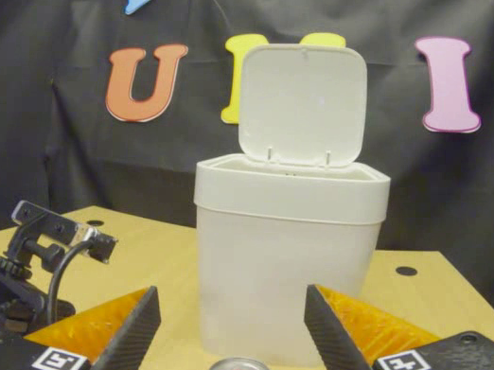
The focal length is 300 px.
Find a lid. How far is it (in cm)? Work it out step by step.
Pixel: (303, 100)
Edge pixels: (239, 100), (366, 108)
Size in the image = √((366 - 239)² + (108 - 100)²) = 127 px
Actual size ≈ 19.6 cm
Depth = focal length · actual size / size in the image = 300 · 19.6 / 127 = 46.3 cm
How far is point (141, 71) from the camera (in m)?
0.957
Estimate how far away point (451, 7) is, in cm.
60.5
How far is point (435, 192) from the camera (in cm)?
66.3
